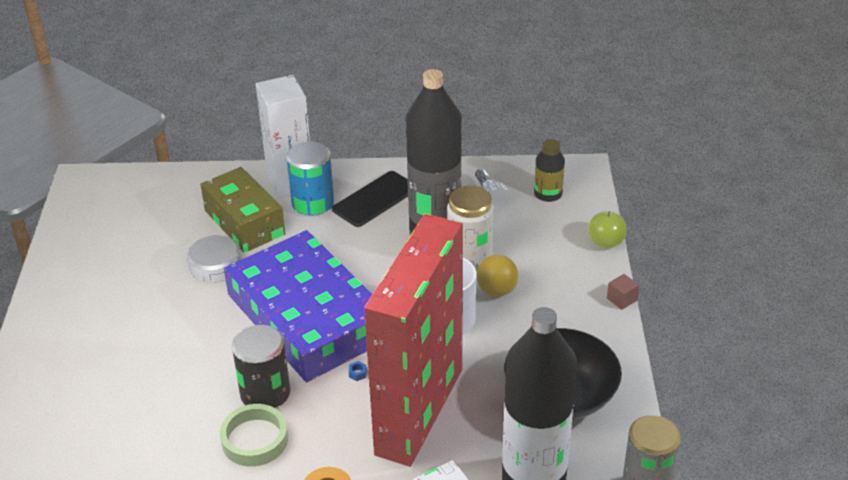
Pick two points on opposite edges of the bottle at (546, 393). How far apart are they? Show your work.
Actual size ≈ 8.5 cm
Edge pixels: (505, 392), (573, 395)
Size in the image = √((573 − 505)² + (395 − 392)²) = 68 px
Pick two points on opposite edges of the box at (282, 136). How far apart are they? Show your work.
Actual size ≈ 7.8 cm
Edge pixels: (263, 139), (308, 133)
Size in the image = √((308 − 263)² + (139 − 133)²) = 45 px
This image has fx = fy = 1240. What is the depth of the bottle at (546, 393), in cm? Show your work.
Depth = focal length × actual size / size in the image = 1240 × 8.5 / 68 = 155.0 cm
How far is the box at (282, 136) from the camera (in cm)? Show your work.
Depth = focal length × actual size / size in the image = 1240 × 7.8 / 45 = 214.9 cm
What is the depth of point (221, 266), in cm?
198.9
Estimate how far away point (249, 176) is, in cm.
211.8
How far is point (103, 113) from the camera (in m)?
2.716
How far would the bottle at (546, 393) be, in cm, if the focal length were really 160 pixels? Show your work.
Depth = focal length × actual size / size in the image = 160 × 8.5 / 68 = 20.0 cm
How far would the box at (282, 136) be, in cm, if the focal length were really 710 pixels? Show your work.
Depth = focal length × actual size / size in the image = 710 × 7.8 / 45 = 123.1 cm
